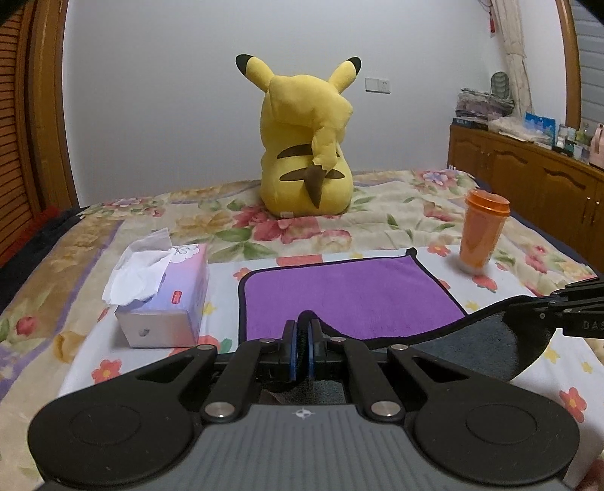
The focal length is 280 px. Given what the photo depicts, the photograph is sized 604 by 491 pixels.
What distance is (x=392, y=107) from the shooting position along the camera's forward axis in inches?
59.30

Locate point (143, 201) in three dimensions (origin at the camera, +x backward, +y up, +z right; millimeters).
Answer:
(-762, 188, -507)

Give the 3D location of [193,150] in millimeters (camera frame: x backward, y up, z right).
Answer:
(-1414, 633, -634)

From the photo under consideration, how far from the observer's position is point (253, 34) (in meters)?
1.145

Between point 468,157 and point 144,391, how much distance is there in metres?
1.964

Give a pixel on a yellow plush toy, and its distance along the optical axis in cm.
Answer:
(306, 151), 60.3 cm

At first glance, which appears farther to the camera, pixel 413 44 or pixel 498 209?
pixel 413 44

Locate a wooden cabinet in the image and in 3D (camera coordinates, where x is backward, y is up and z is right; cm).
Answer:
(529, 174), at (-106.0, 45.5, 116.0)

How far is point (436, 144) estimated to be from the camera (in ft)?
5.490

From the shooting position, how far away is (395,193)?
81.5 cm

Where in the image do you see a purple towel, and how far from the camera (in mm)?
[351, 291], 377 mm

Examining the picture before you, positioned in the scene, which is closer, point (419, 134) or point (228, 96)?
point (228, 96)

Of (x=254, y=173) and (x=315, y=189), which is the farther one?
(x=254, y=173)

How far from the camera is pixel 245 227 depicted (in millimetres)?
591

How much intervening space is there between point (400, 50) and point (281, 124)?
1.399m

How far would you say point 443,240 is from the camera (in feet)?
1.830

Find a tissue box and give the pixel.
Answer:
(162, 302)

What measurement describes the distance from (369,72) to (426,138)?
1.951ft

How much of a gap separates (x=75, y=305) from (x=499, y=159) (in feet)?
6.125

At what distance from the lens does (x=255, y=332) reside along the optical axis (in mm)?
308

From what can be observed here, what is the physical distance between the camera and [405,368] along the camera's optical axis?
0.077m

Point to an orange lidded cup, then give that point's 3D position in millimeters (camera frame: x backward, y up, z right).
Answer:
(483, 234), at (-381, 43, 283)
